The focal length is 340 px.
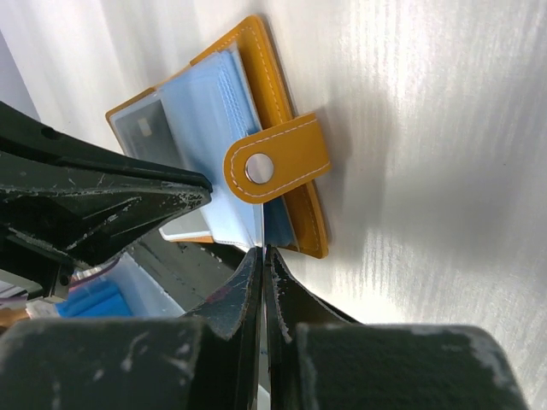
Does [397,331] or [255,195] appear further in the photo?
[255,195]

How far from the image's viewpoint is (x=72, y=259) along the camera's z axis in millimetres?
181

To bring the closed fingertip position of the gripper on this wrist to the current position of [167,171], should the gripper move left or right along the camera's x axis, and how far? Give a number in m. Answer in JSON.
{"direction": "left", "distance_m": 0.053}

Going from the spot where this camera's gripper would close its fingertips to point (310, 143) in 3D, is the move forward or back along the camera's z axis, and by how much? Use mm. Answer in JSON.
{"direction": "back", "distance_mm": 27}

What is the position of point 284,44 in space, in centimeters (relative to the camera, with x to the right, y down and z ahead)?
(0.4, -6.0, 12.2)

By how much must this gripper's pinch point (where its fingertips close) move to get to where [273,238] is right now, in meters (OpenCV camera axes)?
(0.004, -0.005, 0.012)

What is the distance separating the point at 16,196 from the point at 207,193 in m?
0.09

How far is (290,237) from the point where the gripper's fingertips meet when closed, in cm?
1.6

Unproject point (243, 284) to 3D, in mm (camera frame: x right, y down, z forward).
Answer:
(-9, 22, 98)

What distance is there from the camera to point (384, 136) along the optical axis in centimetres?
10.8

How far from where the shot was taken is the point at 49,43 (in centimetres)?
35.6

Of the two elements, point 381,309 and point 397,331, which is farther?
point 381,309

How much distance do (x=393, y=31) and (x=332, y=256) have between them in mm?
93

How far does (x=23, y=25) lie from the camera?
0.41 metres

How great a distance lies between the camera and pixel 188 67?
169 mm

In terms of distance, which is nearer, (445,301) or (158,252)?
(445,301)

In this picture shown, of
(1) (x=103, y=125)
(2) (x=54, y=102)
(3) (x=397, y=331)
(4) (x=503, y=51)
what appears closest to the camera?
(3) (x=397, y=331)

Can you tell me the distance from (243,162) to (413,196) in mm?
57

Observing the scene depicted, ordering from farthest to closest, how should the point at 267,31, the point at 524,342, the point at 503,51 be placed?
1. the point at 267,31
2. the point at 524,342
3. the point at 503,51

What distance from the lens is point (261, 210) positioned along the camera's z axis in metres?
0.15

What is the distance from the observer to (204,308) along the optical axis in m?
0.08

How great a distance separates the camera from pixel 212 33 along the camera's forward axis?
5.90 inches

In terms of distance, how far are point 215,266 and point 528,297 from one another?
0.20 metres

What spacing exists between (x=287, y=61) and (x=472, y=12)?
63 mm

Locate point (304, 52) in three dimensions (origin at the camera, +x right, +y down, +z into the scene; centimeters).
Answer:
(1.1, -5.5, 11.7)

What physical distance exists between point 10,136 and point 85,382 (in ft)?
0.53

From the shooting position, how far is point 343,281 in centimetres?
15.4
